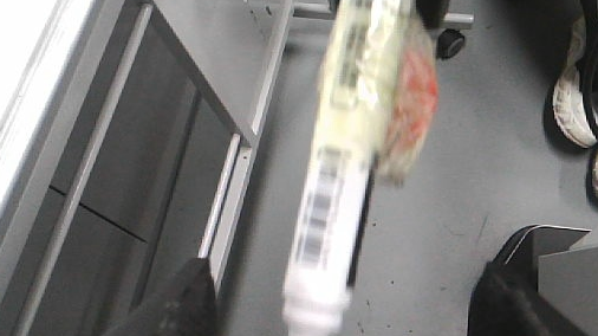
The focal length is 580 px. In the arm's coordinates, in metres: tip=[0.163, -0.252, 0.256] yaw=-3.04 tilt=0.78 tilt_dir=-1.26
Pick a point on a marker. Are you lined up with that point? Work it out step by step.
Marker: pixel (346, 137)
Going straight down, the gripper lands at: (344, 301)
Gap right in the image ~ 0.002 m
Gap up in the image ~ 0.030 m
Image right, in the arm's axes = (cos(yaw), sin(yaw)) = (cos(-3.04), sin(-3.04)) = (-0.995, -0.101)
Image up, in the arm's axes = (-sin(yaw), cos(yaw)) = (0.101, -0.995)
Move = gap right * image right + gap up * image up = 0.002 * (-0.995, -0.101) + 0.030 * (0.101, -0.995) = (0.001, -0.030) m
New position = tip + move = (0.163, -0.252) + (0.001, -0.030) = (0.164, -0.282) m
Distance to move = sqrt(0.001**2 + (-0.030)**2) = 0.030 m
Lined up (within 0.02 m)? 0.030 >= 0.02, so no
